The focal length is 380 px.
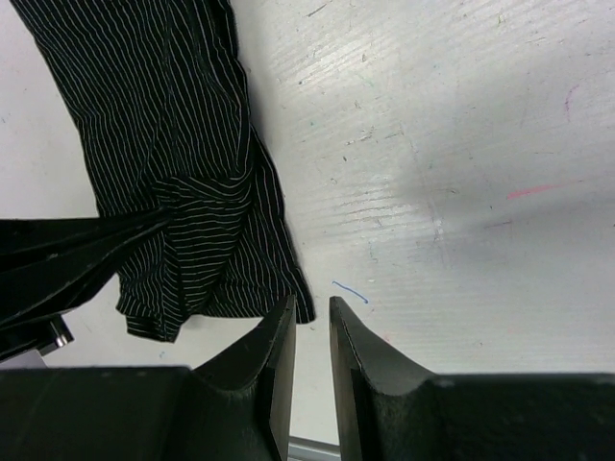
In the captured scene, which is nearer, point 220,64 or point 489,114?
point 489,114

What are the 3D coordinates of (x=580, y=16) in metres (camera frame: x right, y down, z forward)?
(0.086, -0.071, 0.120)

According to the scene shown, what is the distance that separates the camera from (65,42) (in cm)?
22.7

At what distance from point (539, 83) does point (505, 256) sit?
2.82 inches

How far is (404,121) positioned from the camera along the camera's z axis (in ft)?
0.537

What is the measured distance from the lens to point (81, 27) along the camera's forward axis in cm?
21.7

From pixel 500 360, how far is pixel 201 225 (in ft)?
0.621

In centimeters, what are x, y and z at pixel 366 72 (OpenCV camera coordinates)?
(2.2, -7.1, 16.3)

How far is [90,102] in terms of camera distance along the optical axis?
250 millimetres

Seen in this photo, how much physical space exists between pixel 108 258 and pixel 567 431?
0.722ft

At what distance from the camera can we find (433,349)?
208mm

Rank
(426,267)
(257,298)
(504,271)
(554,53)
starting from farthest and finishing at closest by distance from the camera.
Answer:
(257,298) → (426,267) → (504,271) → (554,53)

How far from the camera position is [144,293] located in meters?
0.304

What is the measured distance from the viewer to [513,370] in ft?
0.616

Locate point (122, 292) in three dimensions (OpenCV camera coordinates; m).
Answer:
(-0.162, 0.047, 0.316)

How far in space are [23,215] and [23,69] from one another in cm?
19.4

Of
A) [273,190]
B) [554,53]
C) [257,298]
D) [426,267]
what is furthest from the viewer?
[257,298]

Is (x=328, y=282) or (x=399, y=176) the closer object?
(x=399, y=176)

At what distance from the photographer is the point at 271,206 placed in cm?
21.8

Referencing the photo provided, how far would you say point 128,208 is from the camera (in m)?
0.277

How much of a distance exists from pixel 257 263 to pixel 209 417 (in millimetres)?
203

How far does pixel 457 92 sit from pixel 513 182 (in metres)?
0.043

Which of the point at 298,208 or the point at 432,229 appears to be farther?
the point at 298,208
